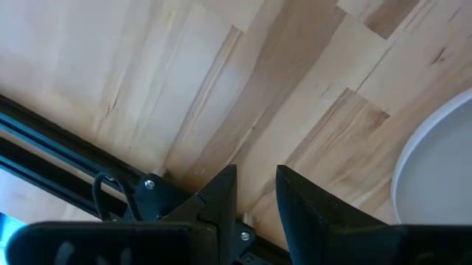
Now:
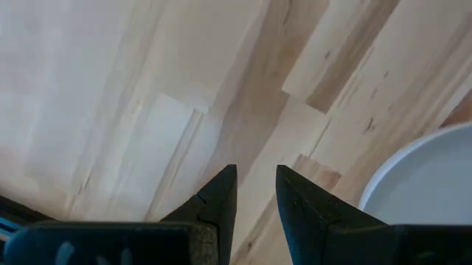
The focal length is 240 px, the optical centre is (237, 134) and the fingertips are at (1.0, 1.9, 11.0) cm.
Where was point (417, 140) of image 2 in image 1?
out of view
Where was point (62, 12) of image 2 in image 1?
out of view
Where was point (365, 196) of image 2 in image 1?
[412, 143]
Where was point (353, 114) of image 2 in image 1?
[421, 41]
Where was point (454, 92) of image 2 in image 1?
out of view
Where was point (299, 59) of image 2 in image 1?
out of view
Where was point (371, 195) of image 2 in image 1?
[421, 142]
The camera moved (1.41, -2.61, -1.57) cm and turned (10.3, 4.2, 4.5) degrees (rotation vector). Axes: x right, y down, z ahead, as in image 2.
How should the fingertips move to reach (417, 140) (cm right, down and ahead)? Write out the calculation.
In image 1: out of view, so can't triangulate
Estimated depth ≈ 19.5 cm
Right of the camera ≈ 14.9 cm
Down from the camera ≈ 0.5 cm
Offset = (right, down, depth) - fingertips = (14.9, 0.5, 19.5) - (1.0, 1.9, 11.0) = (13.9, -1.4, 8.5) cm
Is that point where the fingertips would close? no
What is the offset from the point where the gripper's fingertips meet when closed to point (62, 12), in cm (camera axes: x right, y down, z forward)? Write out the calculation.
In image 1: out of view, so can't triangulate
Estimated depth ≈ 18.7 cm
Right of the camera ≈ -13.9 cm
Down from the camera ≈ -9.7 cm
Offset = (right, down, depth) - fingertips = (-13.9, -9.7, 18.7) - (1.0, 1.9, 11.0) = (-14.9, -11.6, 7.7) cm
Is that point where the fingertips would close? no
